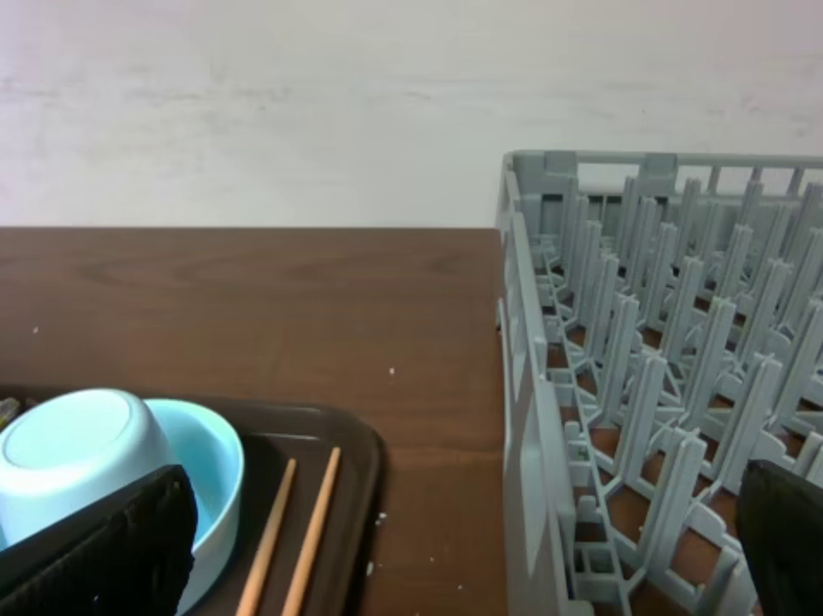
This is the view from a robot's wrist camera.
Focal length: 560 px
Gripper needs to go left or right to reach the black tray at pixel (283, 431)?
left
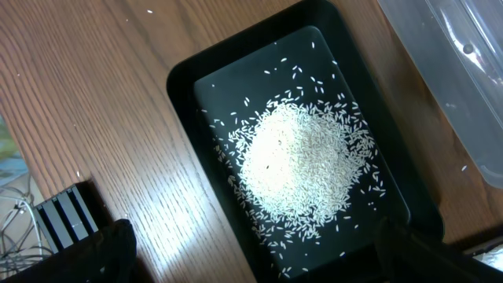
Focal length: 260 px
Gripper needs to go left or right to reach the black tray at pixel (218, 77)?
left
